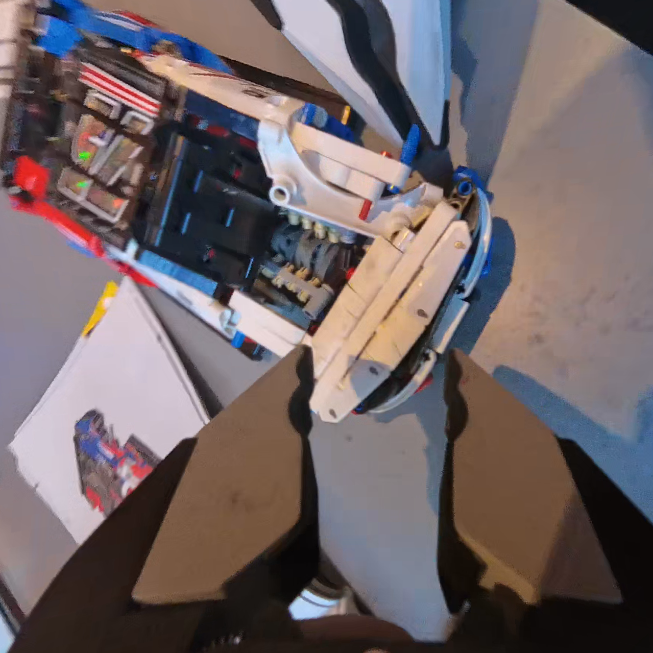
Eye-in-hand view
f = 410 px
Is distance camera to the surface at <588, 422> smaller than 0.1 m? Nope
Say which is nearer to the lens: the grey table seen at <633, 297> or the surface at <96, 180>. grey table seen at <633, 297>
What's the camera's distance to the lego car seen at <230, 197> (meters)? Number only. 0.180
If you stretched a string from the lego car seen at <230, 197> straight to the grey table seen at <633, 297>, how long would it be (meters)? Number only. 0.169
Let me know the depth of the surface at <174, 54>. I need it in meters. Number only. 0.241
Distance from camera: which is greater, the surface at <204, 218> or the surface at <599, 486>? surface at <204, 218>
